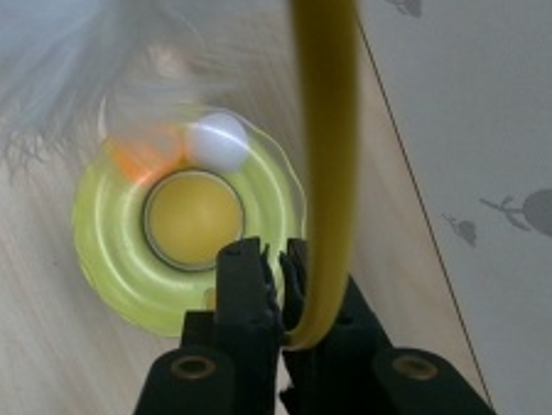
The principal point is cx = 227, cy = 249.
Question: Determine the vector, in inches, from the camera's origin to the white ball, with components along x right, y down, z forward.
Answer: (-0.1, -1.5, 7.3)

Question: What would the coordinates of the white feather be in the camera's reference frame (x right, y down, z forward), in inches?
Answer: (-3.5, -3.4, 8.8)

